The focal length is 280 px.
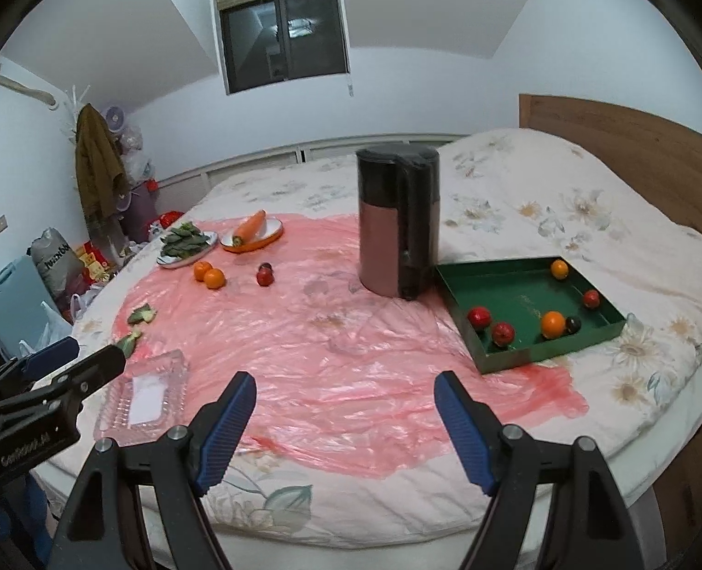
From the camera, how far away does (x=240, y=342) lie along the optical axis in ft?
1.257

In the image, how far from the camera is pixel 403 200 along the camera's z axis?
382 mm

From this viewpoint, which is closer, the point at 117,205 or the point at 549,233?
the point at 549,233

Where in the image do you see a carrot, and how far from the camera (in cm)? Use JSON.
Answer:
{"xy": [252, 231], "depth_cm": 68.2}

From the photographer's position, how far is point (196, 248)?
647 millimetres

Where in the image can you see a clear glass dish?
[144, 396]

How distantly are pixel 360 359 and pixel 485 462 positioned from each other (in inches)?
11.07

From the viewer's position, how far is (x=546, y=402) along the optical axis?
0.760 ft

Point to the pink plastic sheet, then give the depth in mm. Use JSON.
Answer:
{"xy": [334, 358], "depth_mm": 343}

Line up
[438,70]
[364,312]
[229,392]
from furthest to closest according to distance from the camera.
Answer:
[438,70], [364,312], [229,392]

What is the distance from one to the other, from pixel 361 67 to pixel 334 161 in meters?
0.955

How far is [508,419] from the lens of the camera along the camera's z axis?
22.9 centimetres

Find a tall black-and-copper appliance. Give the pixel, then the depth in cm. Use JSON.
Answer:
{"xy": [396, 229], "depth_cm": 41.3}

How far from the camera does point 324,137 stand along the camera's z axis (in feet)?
6.324

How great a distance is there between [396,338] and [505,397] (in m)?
0.164

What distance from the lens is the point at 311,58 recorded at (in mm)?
1589

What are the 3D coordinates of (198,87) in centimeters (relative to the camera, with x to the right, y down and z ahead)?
(-116.9, -155.9, 156.3)

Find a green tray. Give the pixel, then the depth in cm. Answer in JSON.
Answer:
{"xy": [515, 285], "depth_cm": 45.3}

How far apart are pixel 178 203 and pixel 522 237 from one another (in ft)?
8.152

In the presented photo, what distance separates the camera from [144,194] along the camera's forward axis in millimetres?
1810

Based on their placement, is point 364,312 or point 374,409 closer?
point 374,409

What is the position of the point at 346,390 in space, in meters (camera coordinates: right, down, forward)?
(-0.004, 0.116, 0.297)
